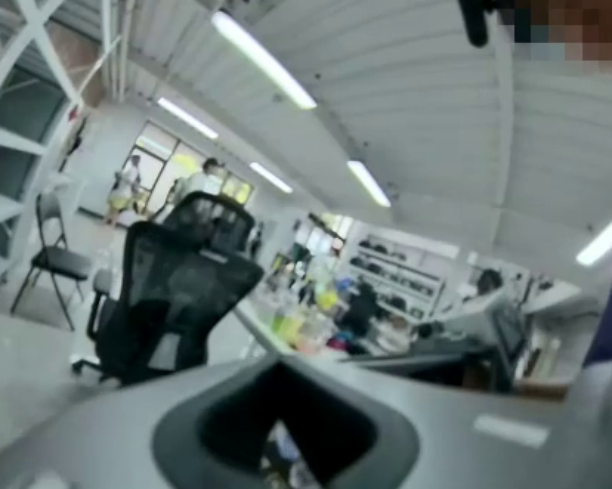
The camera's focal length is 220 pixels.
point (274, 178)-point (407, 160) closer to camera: point (407, 160)
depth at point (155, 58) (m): 2.21
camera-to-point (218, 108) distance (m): 3.15
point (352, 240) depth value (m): 4.40
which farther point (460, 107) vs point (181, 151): point (181, 151)
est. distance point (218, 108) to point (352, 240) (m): 3.41
